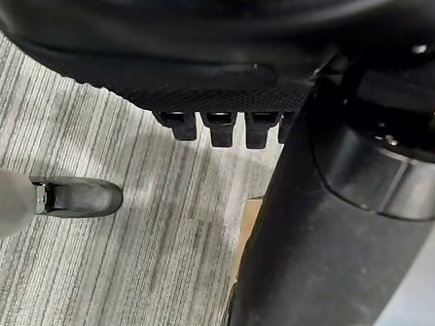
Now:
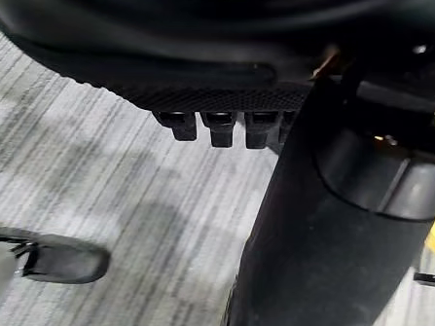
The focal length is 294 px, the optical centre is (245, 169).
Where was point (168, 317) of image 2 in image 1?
[190, 236]
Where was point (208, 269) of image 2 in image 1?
[220, 189]
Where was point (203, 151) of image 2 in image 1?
hidden
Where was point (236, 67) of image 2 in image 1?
on the gripper
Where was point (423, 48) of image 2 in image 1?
on the gripper
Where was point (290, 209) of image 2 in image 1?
on the gripper
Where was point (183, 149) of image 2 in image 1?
hidden
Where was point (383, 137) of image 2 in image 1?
on the gripper
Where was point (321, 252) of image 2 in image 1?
on the gripper
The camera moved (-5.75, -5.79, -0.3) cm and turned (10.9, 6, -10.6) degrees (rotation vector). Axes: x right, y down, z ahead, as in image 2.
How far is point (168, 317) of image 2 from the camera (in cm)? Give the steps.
In image 1: (190, 236)
Lens distortion: small
With the camera's turn undone = (190, 236) rotated by (-10.9, -6, 10.6) degrees = (135, 285)
Disparity in x = 135 − 168 = -33 px
Pixels from centre = 135 − 245 = -110 px
Depth = (focal length × move right − pixels from centre × move ahead) ÷ disparity = (294 × (-5.75) − (-110) × (-0.3)) ÷ (-33) = (-1690.5 − 33) ÷ (-33) = -1723.5 ÷ (-33) = 52.2 cm
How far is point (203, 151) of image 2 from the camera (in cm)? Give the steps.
In image 1: hidden, so can't triangulate
Depth ≈ 60.0 cm
